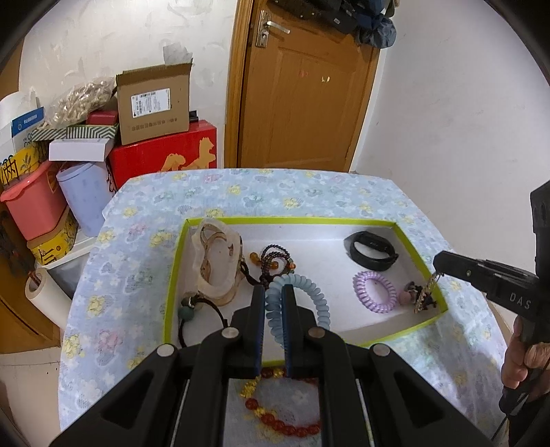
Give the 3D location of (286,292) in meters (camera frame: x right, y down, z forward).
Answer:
(0.008, 0.029, 0.108)

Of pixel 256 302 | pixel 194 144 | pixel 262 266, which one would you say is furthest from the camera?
pixel 194 144

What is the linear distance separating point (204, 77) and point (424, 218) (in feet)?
2.874

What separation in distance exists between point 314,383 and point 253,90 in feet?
3.117

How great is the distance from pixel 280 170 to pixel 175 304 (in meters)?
0.320

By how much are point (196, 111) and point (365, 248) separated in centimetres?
81.6

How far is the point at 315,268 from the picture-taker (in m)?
0.230

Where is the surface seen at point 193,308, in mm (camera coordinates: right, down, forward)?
(-69, 64, 169)

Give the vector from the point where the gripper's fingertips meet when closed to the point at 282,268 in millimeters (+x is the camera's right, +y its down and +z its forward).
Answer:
(11, -1, 92)

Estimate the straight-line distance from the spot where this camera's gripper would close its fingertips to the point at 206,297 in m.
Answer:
0.067

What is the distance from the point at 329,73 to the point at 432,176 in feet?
2.636

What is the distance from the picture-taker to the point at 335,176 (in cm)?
41.4

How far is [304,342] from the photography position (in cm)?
7.5

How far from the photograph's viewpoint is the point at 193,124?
69.1 cm

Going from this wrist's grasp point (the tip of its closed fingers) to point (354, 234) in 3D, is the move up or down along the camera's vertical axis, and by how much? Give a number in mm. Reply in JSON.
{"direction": "up", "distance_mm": 36}

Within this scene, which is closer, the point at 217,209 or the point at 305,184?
the point at 217,209

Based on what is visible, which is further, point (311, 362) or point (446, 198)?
point (446, 198)

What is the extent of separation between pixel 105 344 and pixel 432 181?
139.8 cm

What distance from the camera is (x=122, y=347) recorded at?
13.4 centimetres

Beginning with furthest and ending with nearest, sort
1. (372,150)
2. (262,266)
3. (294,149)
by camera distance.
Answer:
(372,150) > (294,149) > (262,266)

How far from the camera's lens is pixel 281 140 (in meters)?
0.988

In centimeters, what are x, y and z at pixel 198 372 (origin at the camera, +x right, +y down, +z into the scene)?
(-2.4, 4.4, 5.5)

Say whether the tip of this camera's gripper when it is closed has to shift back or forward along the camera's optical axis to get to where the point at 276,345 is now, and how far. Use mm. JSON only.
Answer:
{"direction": "forward", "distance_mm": 32}

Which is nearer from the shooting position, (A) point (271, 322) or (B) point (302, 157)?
(A) point (271, 322)

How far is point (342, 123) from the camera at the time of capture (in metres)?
1.097

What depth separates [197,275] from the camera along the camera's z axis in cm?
16.7

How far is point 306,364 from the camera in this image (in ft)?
0.213
